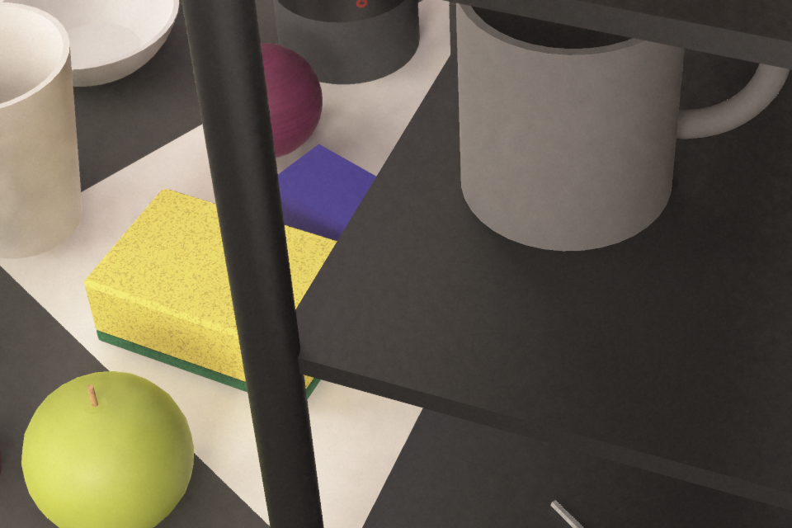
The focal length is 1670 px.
**Question:** Is the mug at column 577, row 127 further away from the camera than the bowl at column 110, row 34?
**Answer:** no

**Question:** Is the spot at column 369, row 168 further away from the camera than the spot at column 459, row 480?
**Answer:** yes

**Question:** Is the spot at column 205, row 208 further away from the camera than the spot at column 722, row 313?
**Answer:** yes

**Question:** Is the spot at column 718, row 261 further away from the camera than the spot at column 258, row 525?
**Answer:** no

**Question:** Checking: how far is the spot at column 741, row 84 from my camera right now? A rough figure will do. Say it as you would aloud.
**Answer:** sixty centimetres

**Question:** how far is the mug at column 577, row 127 from the bowl at column 110, row 34 in real life
A rough figure will do. Say it as you would aloud.
**Answer:** forty-six centimetres

**Question:** I'm wondering how far the spot at column 369, row 168 is from the spot at column 258, row 525. A rough figure will do. Say it as you would aloud.
**Answer:** twenty-two centimetres

